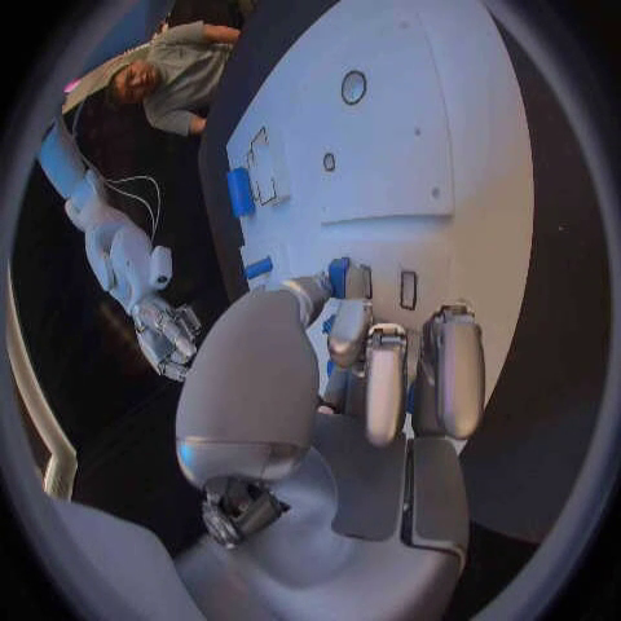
[request] If I'm looking through this camera, how far away is the surface at <366, 152>? Answer in cm. Write numbers in words.
[reply] Ten centimetres
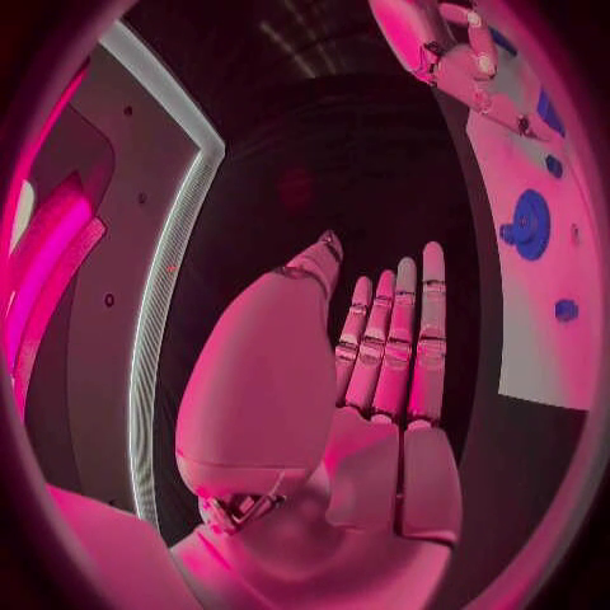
[request] If I'm looking through this camera, how far away is the surface at <338, 150>? Answer in cm. Write numbers in words.
[reply] Seventy-eight centimetres
